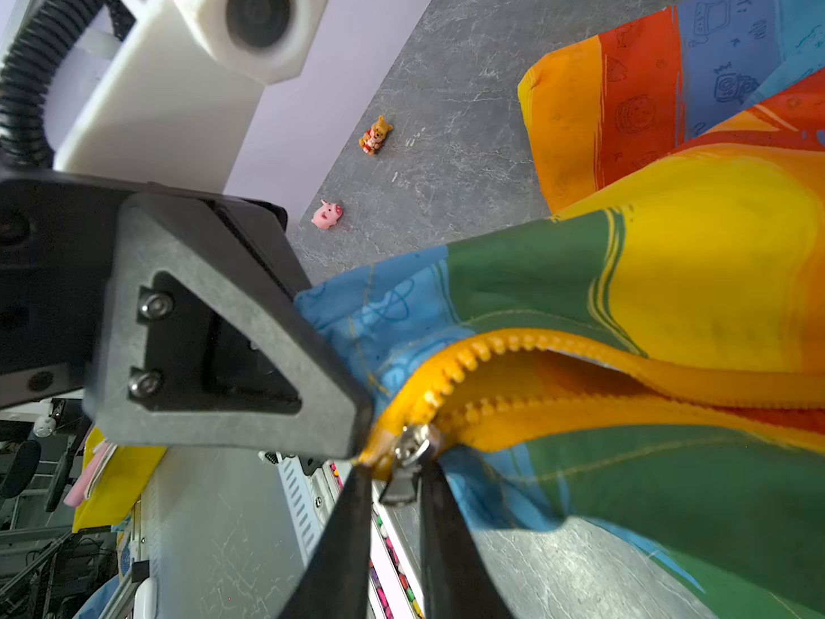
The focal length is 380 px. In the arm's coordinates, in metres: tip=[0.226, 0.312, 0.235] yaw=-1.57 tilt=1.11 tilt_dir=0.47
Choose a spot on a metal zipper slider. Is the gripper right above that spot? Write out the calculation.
Metal zipper slider: pixel (417, 446)
Where the gripper would land: (388, 485)
Offset right in the image ≈ 0.016 m
Offset up in the image ≈ 0.007 m
Image right, in the arm's axes = (cos(yaw), sin(yaw)) = (cos(-1.57), sin(-1.57)) = (0.001, -1.000)
Image up, in the arm's axes = (-sin(yaw), cos(yaw)) = (1.000, 0.001)
Move = offset right × image right + offset up × image up = 0.016 × (0.001, -1.000) + 0.007 × (1.000, 0.001) = (0.007, -0.016) m
Goal = tip + move = (0.226, 0.312) + (0.007, -0.016) = (0.233, 0.296) m
Distance to move = √(0.007² + (-0.016)²) = 0.017 m
Lined up (within 0.02 m)? 0.017 < 0.02, so yes
